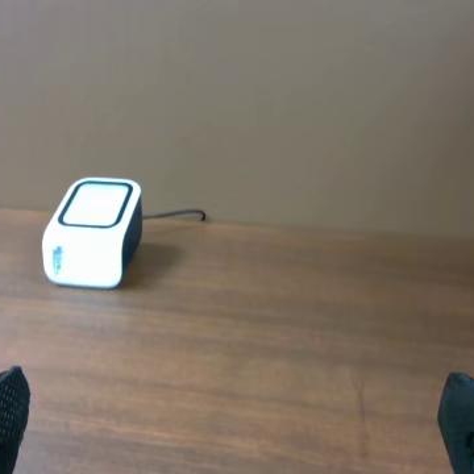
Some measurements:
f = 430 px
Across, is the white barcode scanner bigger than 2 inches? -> Yes.
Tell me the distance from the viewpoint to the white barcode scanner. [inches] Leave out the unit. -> 17.9
